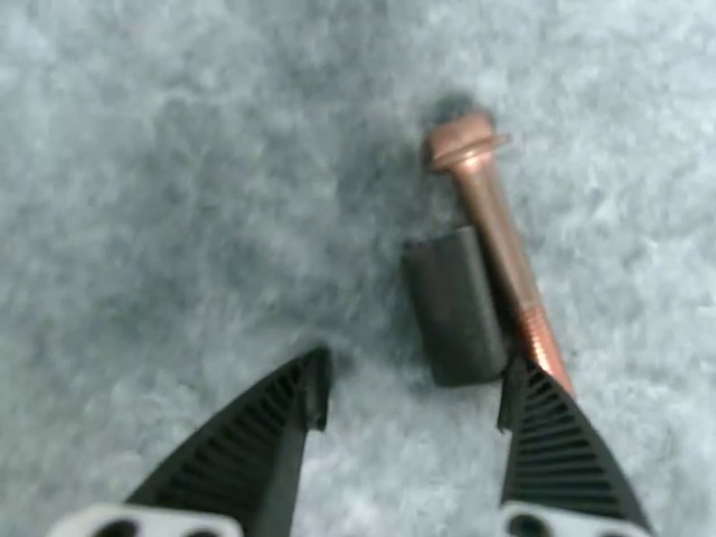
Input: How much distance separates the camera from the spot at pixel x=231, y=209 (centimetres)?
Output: 11.2
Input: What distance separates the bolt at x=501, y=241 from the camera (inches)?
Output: 4.4
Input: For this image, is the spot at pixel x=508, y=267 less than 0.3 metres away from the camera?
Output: yes
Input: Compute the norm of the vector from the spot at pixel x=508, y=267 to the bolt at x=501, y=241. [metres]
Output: 0.006
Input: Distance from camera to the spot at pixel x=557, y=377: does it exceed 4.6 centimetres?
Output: yes
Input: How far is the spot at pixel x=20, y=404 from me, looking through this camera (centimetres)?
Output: 10.6
